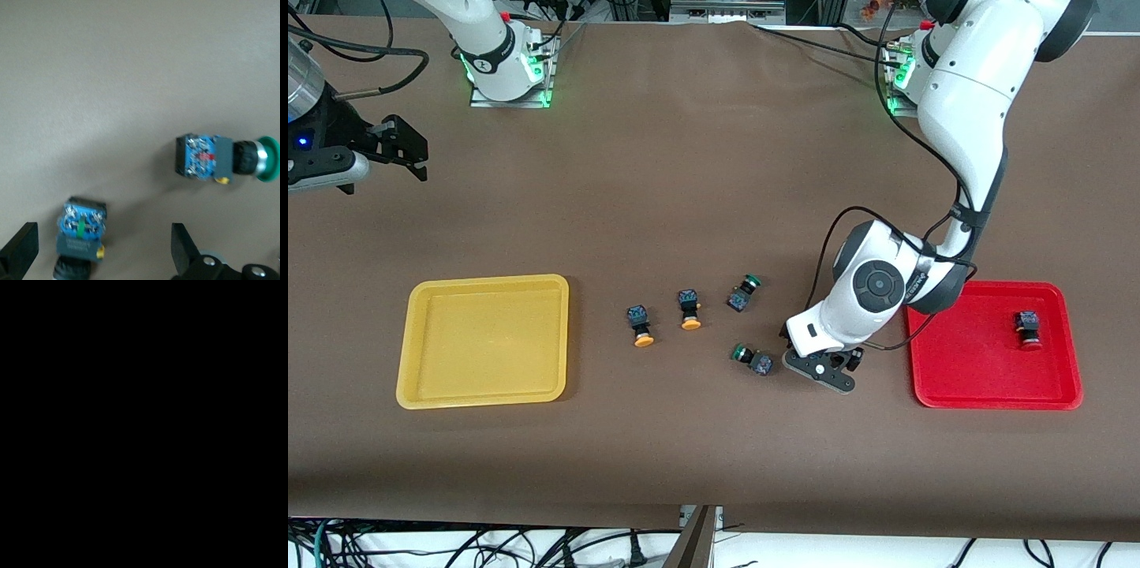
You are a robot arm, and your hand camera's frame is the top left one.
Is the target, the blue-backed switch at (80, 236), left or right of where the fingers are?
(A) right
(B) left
B

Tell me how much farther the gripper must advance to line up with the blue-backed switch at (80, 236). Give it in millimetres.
9 mm

